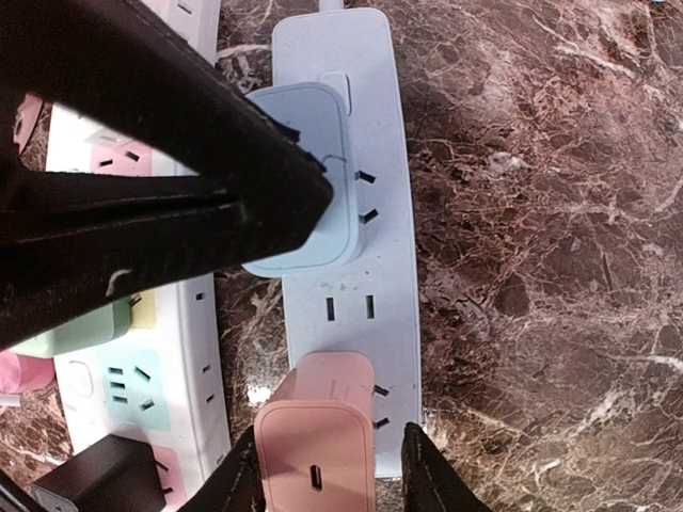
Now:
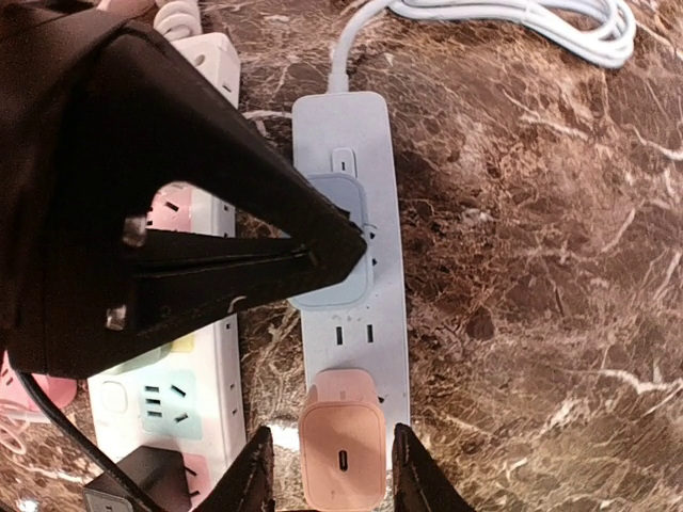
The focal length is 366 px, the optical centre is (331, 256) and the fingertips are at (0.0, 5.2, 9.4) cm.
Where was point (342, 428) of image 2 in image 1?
[314, 437]
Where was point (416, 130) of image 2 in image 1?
[430, 58]
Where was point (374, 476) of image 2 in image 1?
[357, 497]
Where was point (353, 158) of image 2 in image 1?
[347, 84]
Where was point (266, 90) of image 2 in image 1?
[250, 22]
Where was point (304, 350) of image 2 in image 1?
[287, 327]
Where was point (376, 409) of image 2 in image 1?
[358, 412]
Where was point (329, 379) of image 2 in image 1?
[315, 364]
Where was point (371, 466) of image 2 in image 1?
[354, 485]
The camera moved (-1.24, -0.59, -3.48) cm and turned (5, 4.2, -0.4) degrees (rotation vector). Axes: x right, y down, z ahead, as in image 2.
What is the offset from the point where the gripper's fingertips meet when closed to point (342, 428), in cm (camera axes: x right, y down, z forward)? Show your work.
Match in image 1: (314, 437)
Lens distortion: noticeable, but triangulation still works here
With the camera's turn undone = (314, 437) rotated by (-5, -4.2, 0.4) degrees = (284, 480)
Parallax in x = 284 − 342 = -58 px
Pixels from centre = 284 − 331 = -47 px
Depth = (focal length × move right − pixels from centre × move ahead) ÷ parallax = (366 × (-1.24) − (-47) × (-3.48)) ÷ (-58) = (-453.84 − 163.56) ÷ (-58) = -617.4 ÷ (-58) = 10.6 cm
Right of the camera ≈ 0.3 cm
Down from the camera ≈ 5.3 cm
Offset = (right, down, depth) − fingertips = (0.3, 5.3, 10.6) − (0.0, 5.2, 9.4) = (0.3, 0.1, 1.2) cm
If I closed now, would that point be between the fingertips? maybe
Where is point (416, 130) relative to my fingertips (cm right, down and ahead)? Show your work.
Match in image 1: (430, 58)
Lens distortion: too large to triangulate
Estimated depth ≈ 18.2 cm
Right of the camera ≈ 4.5 cm
Down from the camera ≈ -6.7 cm
Offset = (right, down, depth) − fingertips = (4.5, -6.7, 18.2) − (0.0, 5.2, 9.4) = (4.5, -11.9, 8.8) cm
If I closed now, would that point be between the fingertips? no
